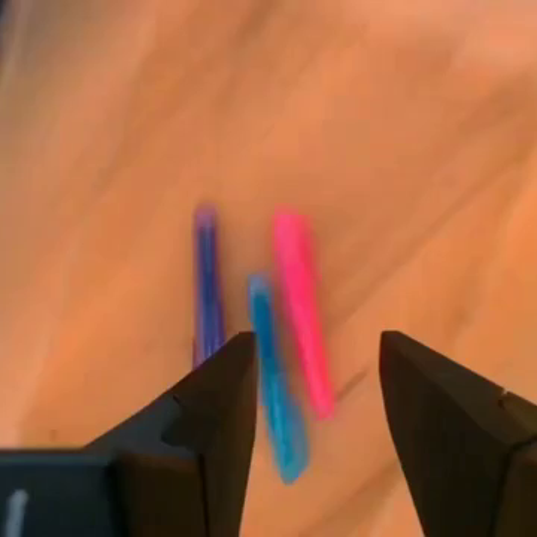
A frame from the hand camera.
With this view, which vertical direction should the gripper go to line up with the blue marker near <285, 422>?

Down

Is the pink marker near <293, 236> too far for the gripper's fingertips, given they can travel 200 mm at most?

No

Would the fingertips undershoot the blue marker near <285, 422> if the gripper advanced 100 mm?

No

